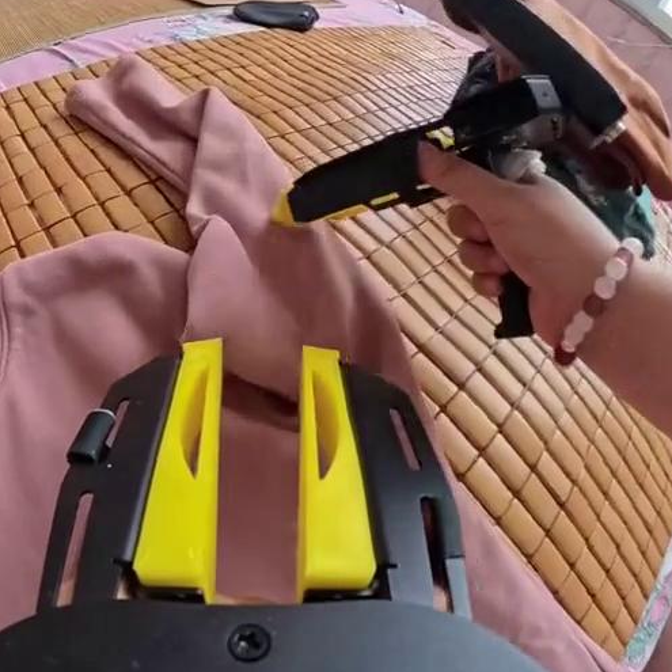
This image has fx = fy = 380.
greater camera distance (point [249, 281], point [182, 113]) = point [182, 113]
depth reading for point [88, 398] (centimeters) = 16.3
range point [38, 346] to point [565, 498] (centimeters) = 33.8
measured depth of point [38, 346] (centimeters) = 15.7
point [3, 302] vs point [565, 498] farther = point [565, 498]
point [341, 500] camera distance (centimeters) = 7.5
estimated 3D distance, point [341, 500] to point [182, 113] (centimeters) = 32.0
